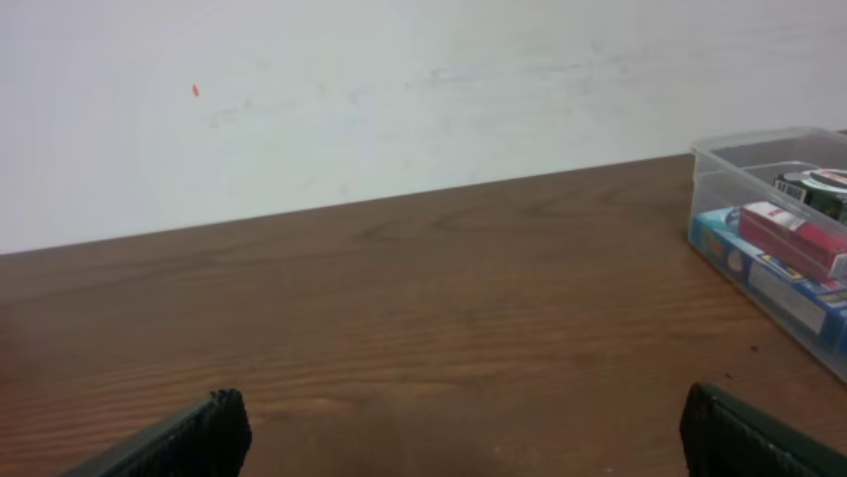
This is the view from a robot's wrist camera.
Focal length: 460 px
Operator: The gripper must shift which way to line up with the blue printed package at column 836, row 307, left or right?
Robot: Right
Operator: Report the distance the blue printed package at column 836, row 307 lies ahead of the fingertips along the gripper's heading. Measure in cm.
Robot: Roughly 18.7 cm
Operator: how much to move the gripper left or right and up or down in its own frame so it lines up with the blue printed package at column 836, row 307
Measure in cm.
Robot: Right: 26.1 cm, then down: 9.9 cm
